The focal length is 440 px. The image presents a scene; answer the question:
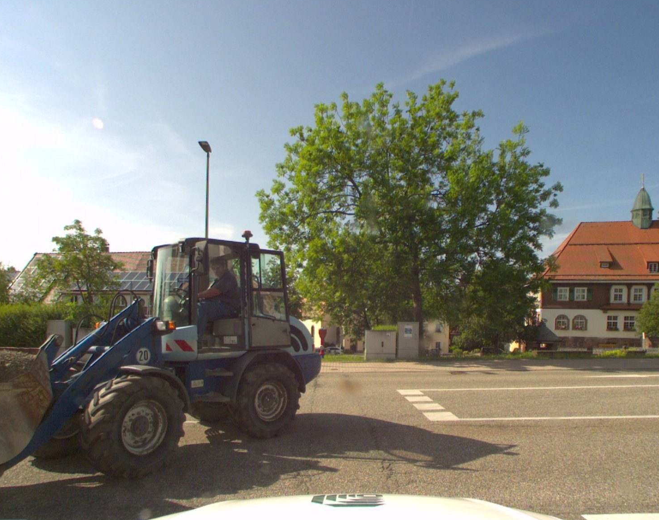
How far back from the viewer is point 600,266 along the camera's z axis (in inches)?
2208

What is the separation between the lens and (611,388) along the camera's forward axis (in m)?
9.45

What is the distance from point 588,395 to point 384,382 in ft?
15.0

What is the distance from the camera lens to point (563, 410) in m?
7.32

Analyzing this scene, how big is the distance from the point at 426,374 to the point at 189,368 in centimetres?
833

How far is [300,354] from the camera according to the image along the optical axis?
6.40 m

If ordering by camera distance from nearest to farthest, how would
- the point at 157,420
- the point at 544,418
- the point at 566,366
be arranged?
the point at 157,420 → the point at 544,418 → the point at 566,366

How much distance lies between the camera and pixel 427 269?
19.0 meters

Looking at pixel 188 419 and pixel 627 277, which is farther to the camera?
pixel 627 277

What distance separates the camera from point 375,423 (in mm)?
6467

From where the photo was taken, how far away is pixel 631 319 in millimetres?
53331

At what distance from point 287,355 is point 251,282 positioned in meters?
1.23

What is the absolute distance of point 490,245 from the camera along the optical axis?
17097mm

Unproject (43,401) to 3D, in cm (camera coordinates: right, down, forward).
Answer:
(-240, 117, 357)

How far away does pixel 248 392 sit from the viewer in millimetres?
5626

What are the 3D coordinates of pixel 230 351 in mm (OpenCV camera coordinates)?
(-1334, 1226, 5773)

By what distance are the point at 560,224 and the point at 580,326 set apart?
142ft

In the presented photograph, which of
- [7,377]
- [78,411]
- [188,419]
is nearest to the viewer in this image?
[7,377]

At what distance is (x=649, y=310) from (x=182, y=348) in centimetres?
5362

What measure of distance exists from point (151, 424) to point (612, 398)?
8.59 metres

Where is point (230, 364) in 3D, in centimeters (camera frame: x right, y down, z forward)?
(-139, 145, 596)

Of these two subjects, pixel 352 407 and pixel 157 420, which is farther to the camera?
pixel 352 407

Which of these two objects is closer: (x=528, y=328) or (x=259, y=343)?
(x=259, y=343)
